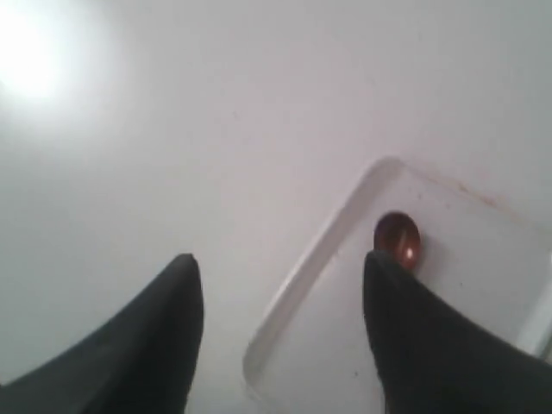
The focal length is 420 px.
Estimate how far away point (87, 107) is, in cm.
58.6
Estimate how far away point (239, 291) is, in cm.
42.9
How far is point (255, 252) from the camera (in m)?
0.441
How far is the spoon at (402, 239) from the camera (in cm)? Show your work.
Actual span: about 4.4 cm
Edges: (378, 223), (420, 251)
Apparent span = sqrt((420 - 378)^2 + (251 - 223)^2) = 50 px
Depth = focal length * actual span / apparent span = 420 * 4.4 / 50 = 37.0 cm
